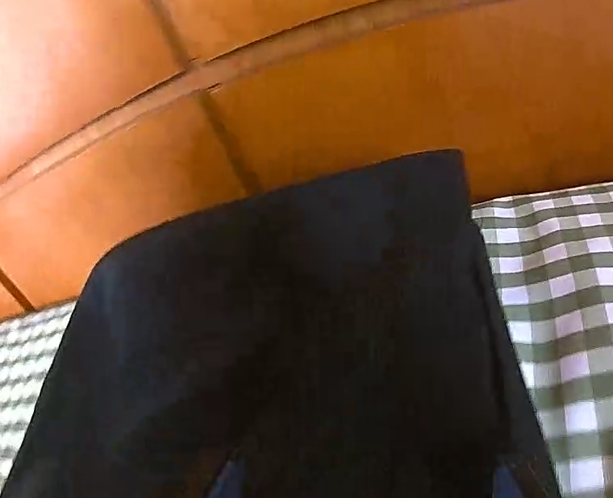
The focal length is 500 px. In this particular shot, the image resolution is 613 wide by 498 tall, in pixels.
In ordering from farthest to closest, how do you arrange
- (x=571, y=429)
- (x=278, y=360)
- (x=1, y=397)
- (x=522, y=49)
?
(x=1, y=397)
(x=522, y=49)
(x=278, y=360)
(x=571, y=429)

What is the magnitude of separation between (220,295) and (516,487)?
0.651 feet

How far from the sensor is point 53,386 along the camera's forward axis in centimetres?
28.6

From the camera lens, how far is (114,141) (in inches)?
16.16

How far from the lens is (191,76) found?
0.363 metres

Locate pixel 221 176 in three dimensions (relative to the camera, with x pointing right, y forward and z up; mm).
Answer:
(-72, 416, 62)

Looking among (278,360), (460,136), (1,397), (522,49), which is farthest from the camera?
(1,397)

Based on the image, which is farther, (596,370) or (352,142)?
(352,142)

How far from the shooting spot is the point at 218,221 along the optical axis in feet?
0.953

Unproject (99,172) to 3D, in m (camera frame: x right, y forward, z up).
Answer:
(-0.193, 0.434, 0.076)

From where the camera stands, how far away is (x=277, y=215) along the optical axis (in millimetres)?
271

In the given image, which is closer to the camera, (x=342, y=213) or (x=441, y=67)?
(x=342, y=213)

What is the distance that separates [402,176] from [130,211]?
30.1 cm

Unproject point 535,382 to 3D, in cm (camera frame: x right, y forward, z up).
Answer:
(10.9, 21.3, -6.2)

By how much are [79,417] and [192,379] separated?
0.278 feet

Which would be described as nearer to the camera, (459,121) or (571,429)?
(571,429)

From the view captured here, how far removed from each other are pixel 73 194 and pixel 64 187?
0.012 metres

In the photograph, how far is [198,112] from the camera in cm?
38.1

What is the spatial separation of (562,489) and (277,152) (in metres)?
0.312

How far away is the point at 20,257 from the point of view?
0.527 metres

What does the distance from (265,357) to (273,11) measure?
9.30 inches

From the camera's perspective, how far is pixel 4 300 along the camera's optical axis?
0.583m

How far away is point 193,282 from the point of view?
0.907 feet
